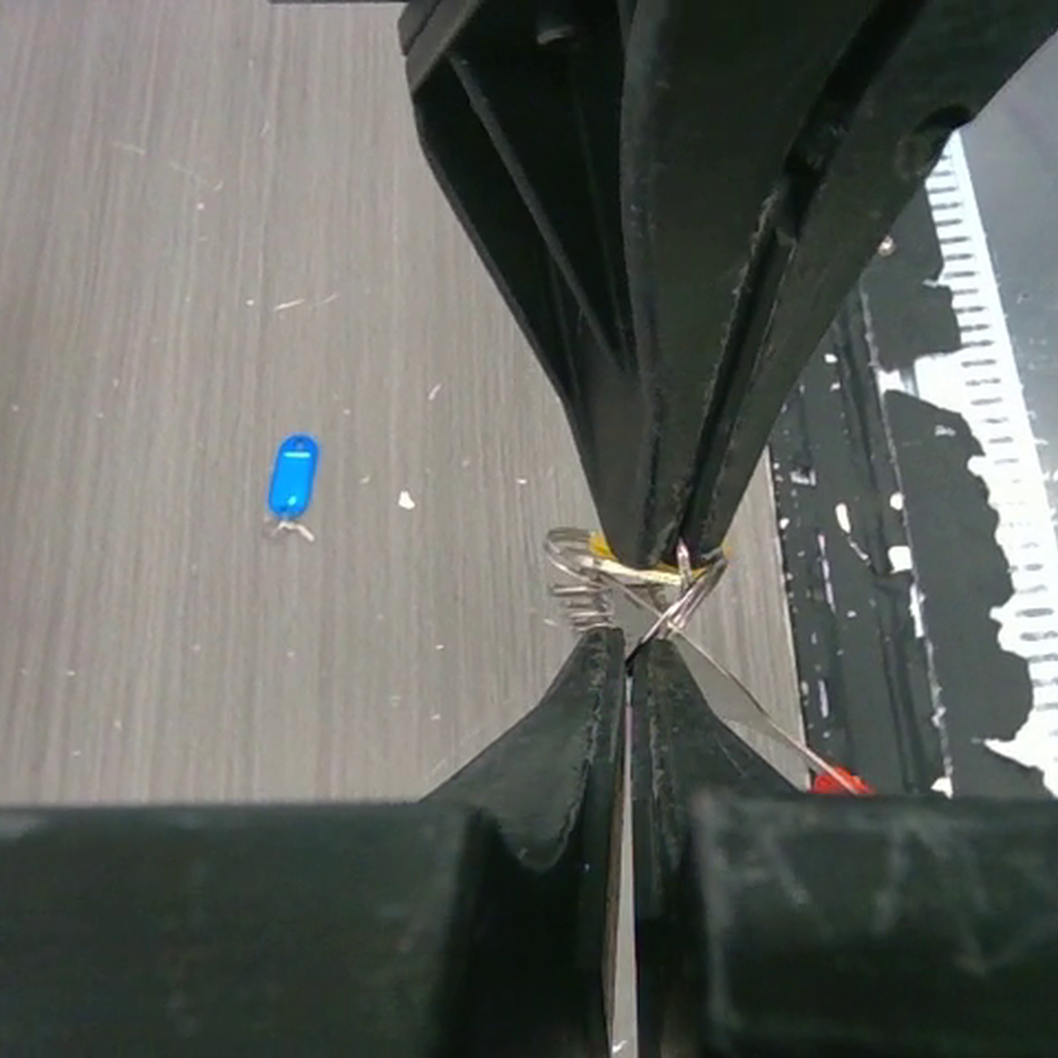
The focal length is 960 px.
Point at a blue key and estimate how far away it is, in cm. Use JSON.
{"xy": [298, 452], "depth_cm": 52.1}
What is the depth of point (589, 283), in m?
0.127
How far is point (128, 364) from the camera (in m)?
0.560
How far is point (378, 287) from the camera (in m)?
0.555
